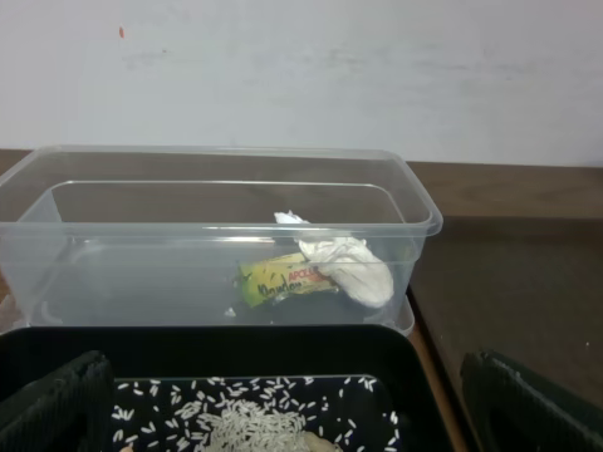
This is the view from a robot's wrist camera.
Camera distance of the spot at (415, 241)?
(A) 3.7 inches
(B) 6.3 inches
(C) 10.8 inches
C
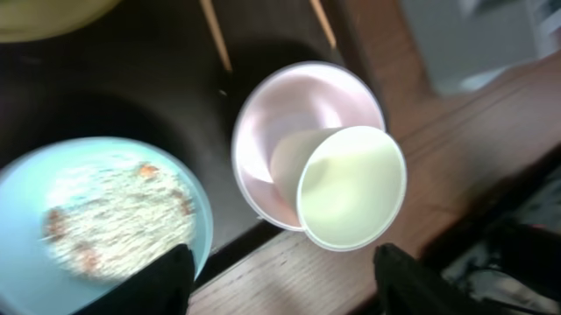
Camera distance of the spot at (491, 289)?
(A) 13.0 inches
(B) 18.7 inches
A
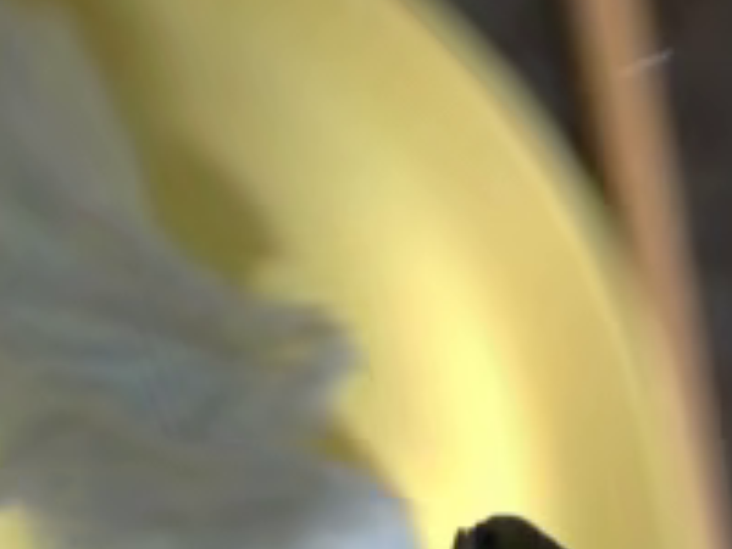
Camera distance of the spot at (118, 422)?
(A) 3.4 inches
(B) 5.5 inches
B
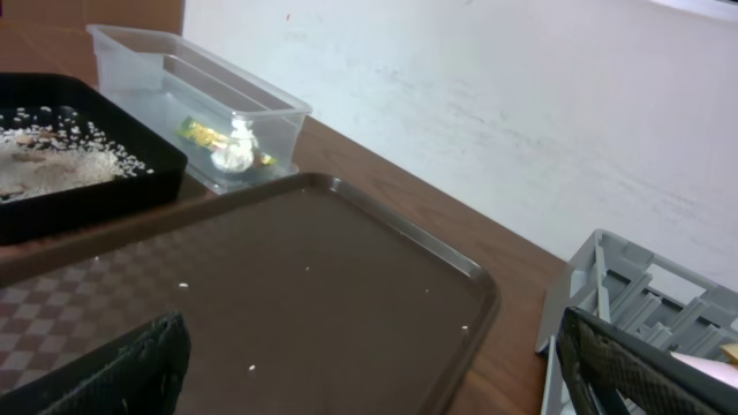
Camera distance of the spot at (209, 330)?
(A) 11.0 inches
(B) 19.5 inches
A
